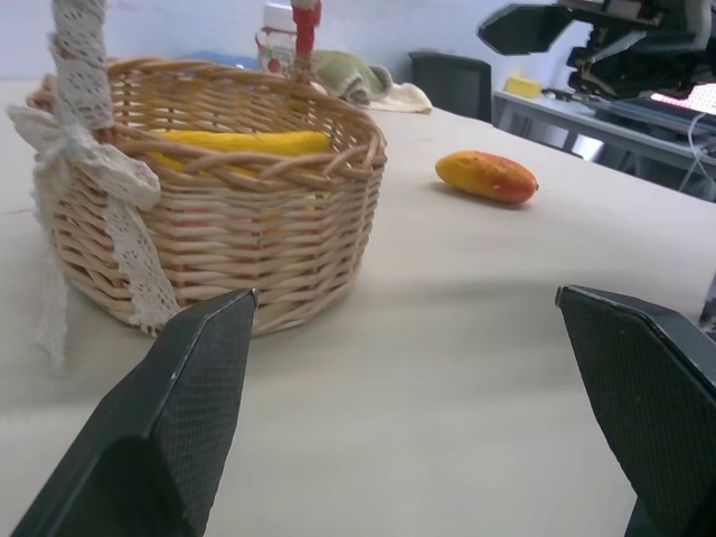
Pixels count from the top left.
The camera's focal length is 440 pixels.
Before I do anything, I need to know how wide the mango is. [millimeters] No need to be exact. Format: JSON
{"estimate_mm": 45}
How long is the mango from one end to the other, in millimeters? No need to be exact. Format: JSON
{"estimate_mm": 110}
